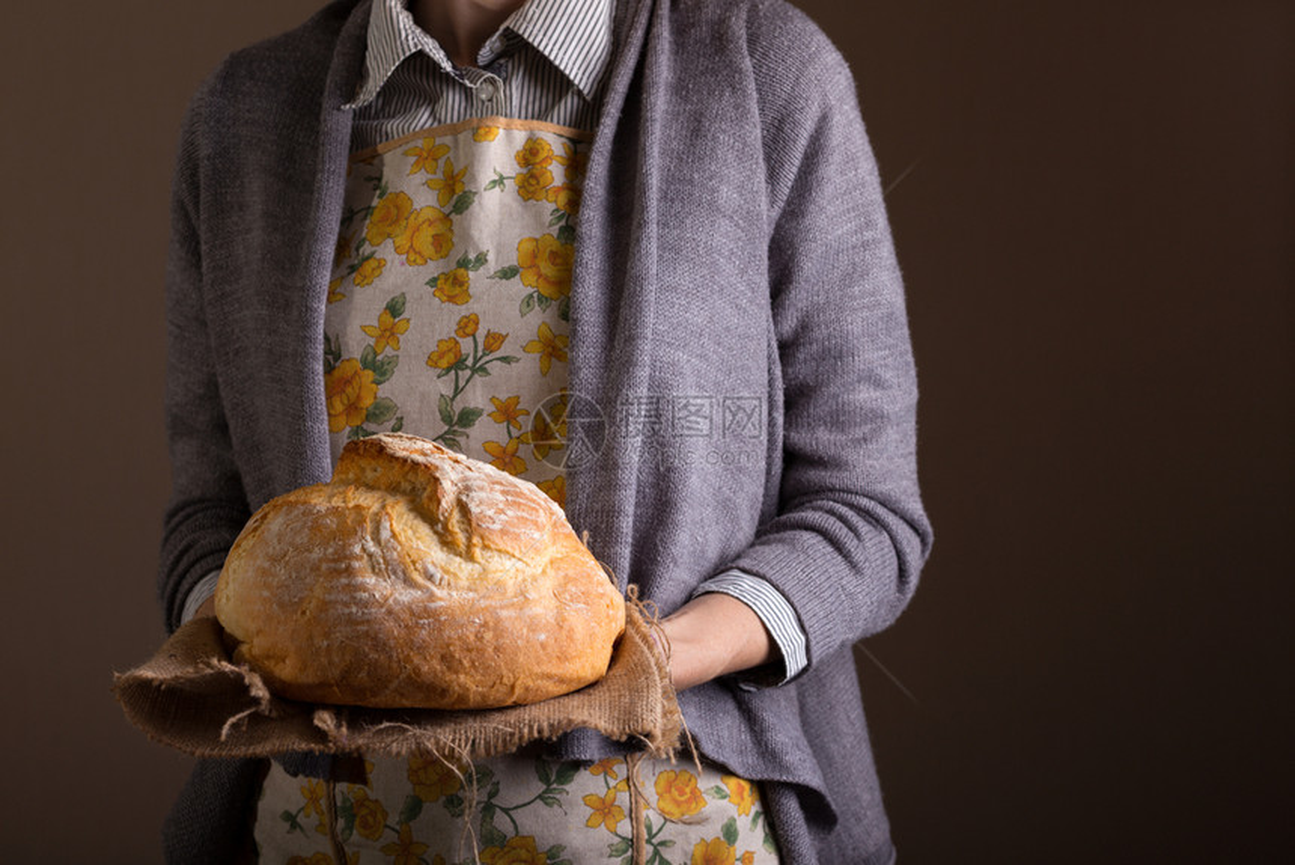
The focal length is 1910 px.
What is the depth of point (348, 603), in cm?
106.7
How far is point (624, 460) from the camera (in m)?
1.286
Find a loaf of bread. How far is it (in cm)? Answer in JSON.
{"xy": [417, 585], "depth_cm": 107.3}
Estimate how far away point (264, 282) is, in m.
1.416
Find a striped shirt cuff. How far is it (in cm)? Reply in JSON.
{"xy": [773, 623], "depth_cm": 127.7}
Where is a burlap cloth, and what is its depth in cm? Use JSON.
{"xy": [280, 725], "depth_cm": 107.6}
